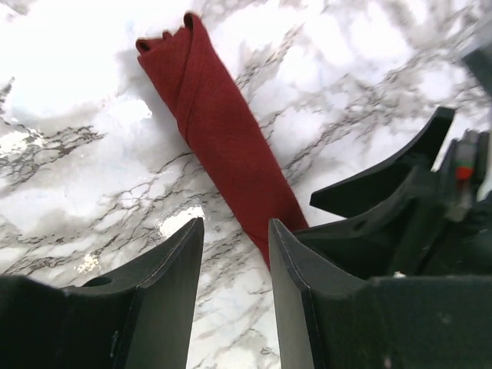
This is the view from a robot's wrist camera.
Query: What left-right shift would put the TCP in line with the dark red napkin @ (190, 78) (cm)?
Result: 3.0 cm left, roughly.
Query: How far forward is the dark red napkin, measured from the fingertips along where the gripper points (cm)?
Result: 9.3 cm in the pointing direction.
